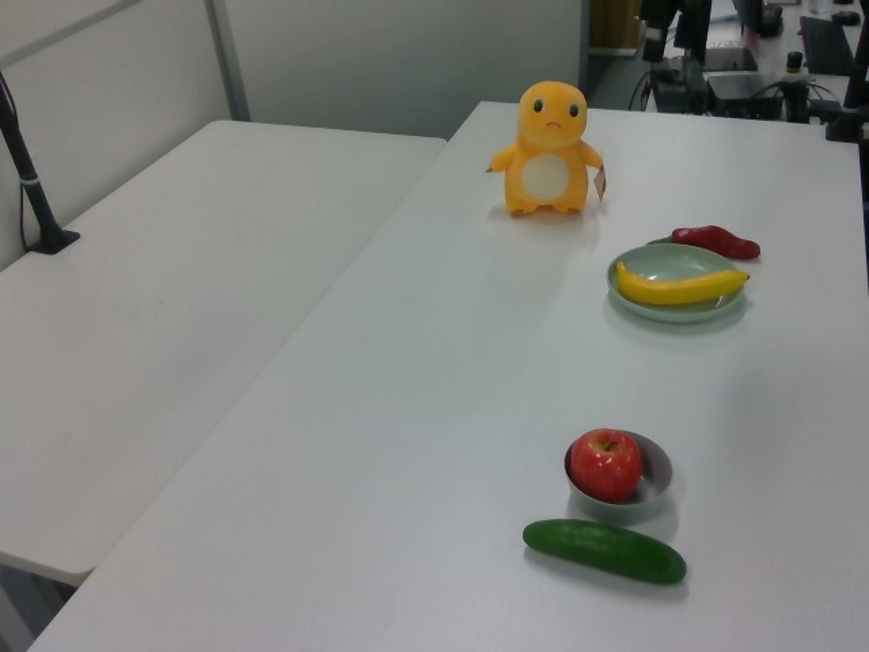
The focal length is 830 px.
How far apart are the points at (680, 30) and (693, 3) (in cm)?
3.2
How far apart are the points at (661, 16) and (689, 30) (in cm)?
11.9
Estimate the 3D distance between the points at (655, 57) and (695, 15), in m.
0.110
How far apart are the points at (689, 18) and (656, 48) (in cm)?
10.0
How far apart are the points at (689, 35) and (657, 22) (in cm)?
12.1
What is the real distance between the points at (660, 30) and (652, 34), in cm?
1.1
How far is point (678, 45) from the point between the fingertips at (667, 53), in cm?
4.4
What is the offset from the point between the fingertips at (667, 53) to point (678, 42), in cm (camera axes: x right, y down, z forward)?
2.2, -2.3, 3.1
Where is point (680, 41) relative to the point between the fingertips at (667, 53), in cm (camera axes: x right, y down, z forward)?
2.4, -2.4, 2.8
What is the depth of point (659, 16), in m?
0.879
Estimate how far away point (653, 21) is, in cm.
88.4
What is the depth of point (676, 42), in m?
0.995
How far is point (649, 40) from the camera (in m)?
0.912
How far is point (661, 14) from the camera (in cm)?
87.7
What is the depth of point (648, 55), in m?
0.921
